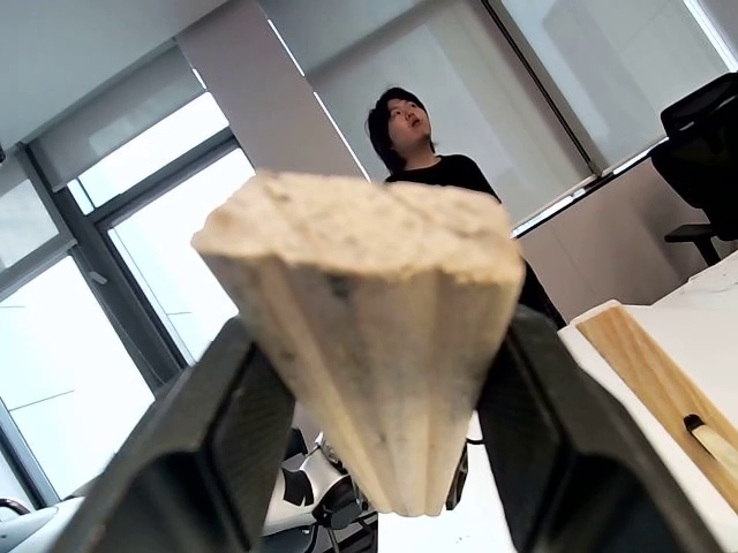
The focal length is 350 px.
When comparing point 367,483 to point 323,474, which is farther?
point 323,474

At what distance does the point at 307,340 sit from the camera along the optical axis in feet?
0.21

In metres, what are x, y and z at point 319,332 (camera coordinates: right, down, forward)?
(-0.010, 0.007, 0.064)

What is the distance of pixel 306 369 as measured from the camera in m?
0.07

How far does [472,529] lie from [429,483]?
1.458ft

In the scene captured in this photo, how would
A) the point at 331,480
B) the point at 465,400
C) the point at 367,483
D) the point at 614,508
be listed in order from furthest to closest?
1. the point at 331,480
2. the point at 367,483
3. the point at 465,400
4. the point at 614,508

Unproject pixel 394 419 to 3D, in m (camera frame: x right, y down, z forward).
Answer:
(0.005, 0.029, 0.082)

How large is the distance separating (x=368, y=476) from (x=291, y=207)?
8.7cm

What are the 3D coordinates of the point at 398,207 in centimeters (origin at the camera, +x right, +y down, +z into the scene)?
(0.4, -1.6, 6.4)

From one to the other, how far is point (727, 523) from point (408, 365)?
0.41 meters

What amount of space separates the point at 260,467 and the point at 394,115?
1241 millimetres

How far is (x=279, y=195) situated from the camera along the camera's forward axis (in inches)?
2.50

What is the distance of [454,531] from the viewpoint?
0.47 metres

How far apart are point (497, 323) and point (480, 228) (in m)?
0.02

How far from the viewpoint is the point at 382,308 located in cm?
6.0

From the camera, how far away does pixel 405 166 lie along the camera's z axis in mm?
1170

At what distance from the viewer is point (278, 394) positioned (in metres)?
0.07

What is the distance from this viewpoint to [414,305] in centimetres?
6.0

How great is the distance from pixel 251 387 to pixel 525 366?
50mm

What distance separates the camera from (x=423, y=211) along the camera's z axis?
6.4 centimetres

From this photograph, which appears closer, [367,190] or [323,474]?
[367,190]

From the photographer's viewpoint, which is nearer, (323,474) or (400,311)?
(400,311)

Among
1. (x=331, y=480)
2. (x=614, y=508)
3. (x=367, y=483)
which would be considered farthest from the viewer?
(x=331, y=480)
